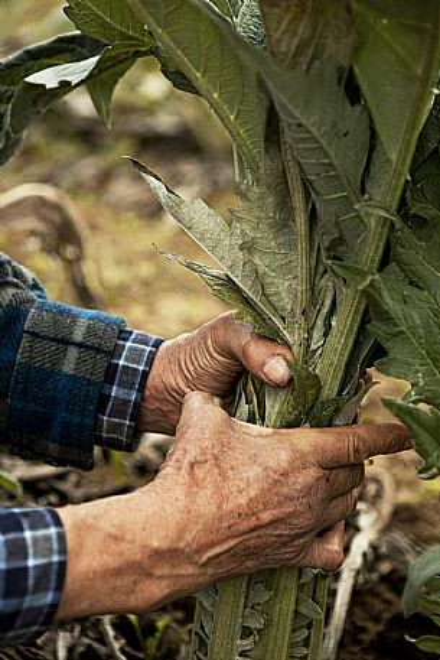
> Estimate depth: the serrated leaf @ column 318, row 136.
Its depth is about 1.187 metres.
